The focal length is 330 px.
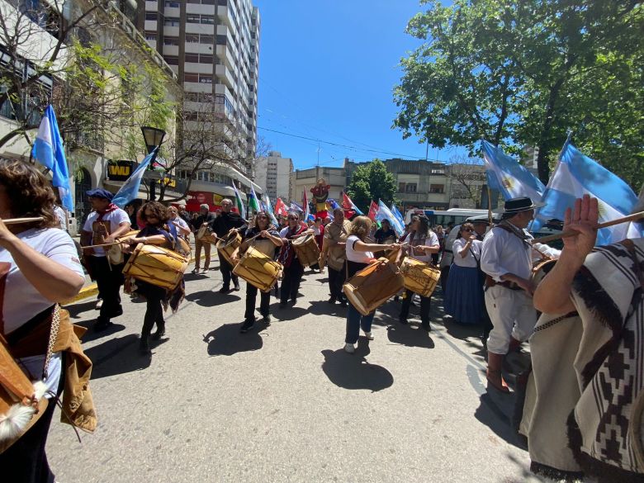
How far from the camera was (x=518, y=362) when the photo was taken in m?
4.29

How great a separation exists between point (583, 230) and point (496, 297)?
251 cm

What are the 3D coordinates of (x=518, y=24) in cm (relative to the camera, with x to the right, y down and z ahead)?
(533, -588, 886)

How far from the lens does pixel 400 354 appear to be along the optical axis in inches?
170

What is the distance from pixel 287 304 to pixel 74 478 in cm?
459

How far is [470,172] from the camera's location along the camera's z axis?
39.0 m

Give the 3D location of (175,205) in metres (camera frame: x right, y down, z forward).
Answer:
(-4.85, -1.20, 10.83)

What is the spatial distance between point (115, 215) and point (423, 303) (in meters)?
4.82

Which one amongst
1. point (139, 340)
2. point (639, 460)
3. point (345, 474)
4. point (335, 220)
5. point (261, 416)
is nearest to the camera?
point (639, 460)

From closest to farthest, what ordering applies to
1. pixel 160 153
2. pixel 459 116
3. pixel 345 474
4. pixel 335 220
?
1. pixel 345 474
2. pixel 335 220
3. pixel 459 116
4. pixel 160 153

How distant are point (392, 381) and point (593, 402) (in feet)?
8.40

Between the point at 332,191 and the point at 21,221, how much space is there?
58627mm

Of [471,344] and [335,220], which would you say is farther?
[335,220]

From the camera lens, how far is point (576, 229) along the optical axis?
1238mm

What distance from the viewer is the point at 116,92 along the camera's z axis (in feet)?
30.7

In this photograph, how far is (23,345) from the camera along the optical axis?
1.34m

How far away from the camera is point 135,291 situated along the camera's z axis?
4.07m

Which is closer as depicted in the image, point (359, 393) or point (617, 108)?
point (359, 393)

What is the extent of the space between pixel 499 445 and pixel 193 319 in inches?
174

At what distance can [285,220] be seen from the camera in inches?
474

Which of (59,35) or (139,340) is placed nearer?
(139,340)

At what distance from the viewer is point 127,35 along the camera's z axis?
1082 cm

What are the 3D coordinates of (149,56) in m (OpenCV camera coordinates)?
(-7.73, -8.26, 14.62)
